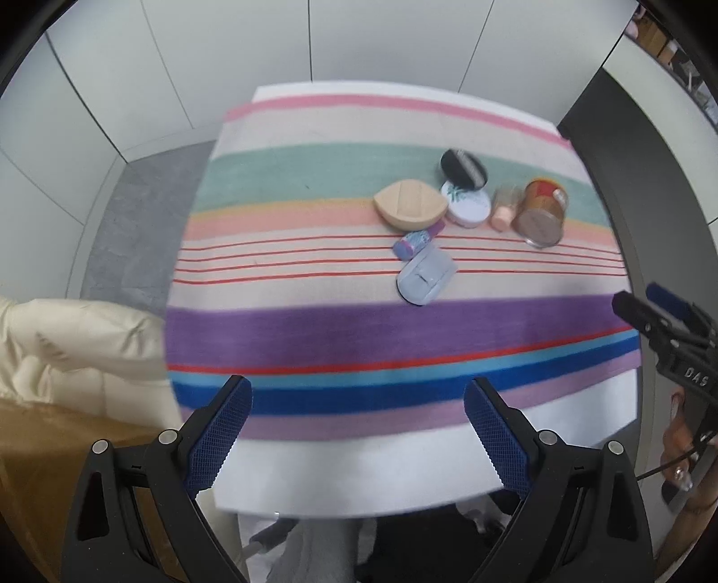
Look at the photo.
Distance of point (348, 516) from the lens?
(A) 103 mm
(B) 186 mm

B

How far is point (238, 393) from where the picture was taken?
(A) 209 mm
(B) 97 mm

B

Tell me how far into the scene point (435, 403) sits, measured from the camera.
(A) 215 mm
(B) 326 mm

A

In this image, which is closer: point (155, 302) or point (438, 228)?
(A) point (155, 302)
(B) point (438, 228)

B

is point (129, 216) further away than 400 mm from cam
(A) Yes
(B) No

A

